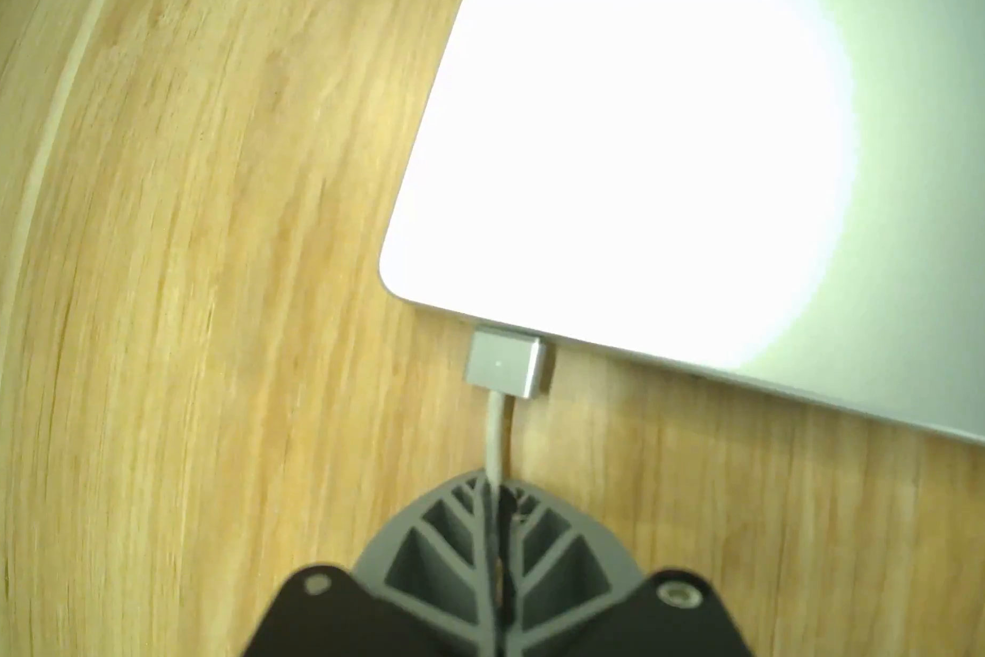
1. how wide would u say the flat silver connector at column 504, row 364 is
Answer in inches.
0.7
2. What's the camera depth reading for the flat silver connector at column 504, row 364? Answer in inches.
4.4
3. If you measured straight from the silver MacBook at column 743, row 156 to the flat silver connector at column 504, row 364 with a ruler, what would you get? Answer in inches.
2.6
